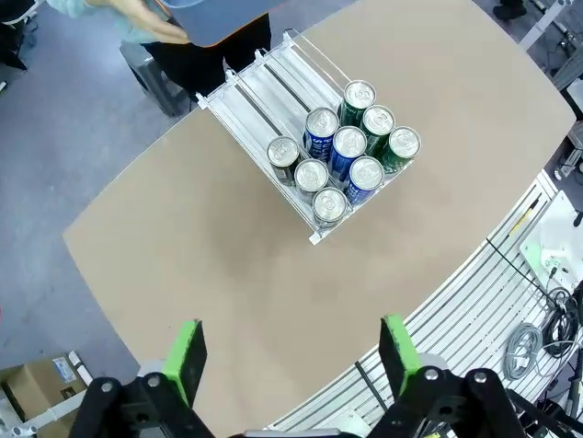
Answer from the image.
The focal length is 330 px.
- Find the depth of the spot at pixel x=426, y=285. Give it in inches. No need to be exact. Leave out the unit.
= 23
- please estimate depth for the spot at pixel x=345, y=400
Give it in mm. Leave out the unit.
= 693
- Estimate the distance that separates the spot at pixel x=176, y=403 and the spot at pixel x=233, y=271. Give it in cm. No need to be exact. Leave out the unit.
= 53
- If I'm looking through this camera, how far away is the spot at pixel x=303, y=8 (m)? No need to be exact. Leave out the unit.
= 1.69
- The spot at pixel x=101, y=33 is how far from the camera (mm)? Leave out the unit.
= 1706
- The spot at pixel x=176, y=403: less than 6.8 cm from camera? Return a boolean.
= False
